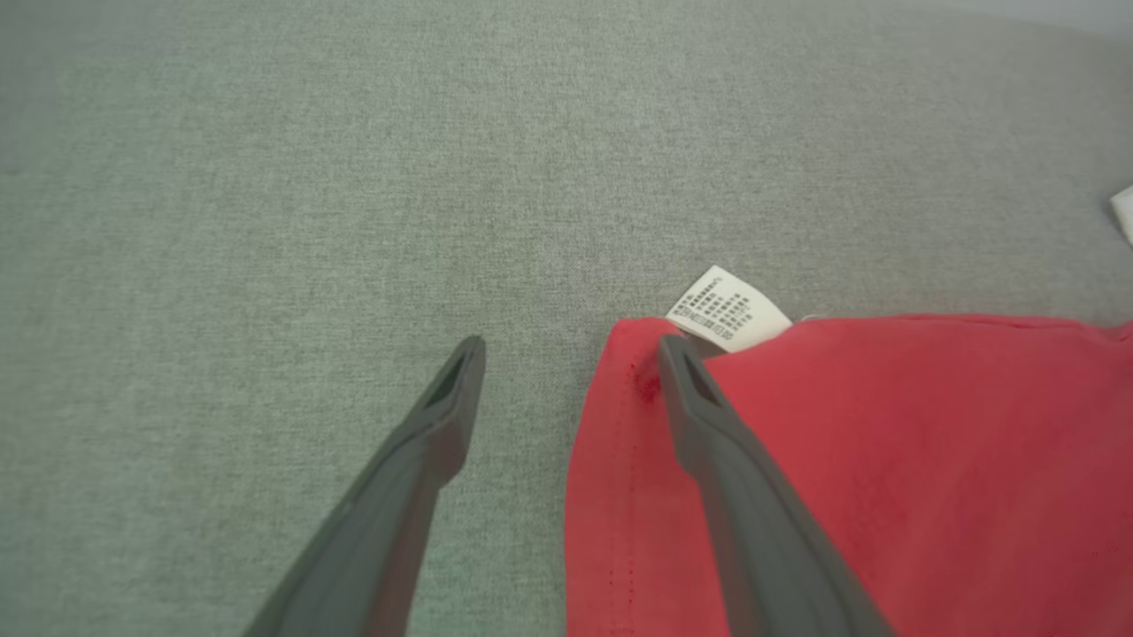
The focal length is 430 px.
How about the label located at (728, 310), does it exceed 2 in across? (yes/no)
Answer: No.
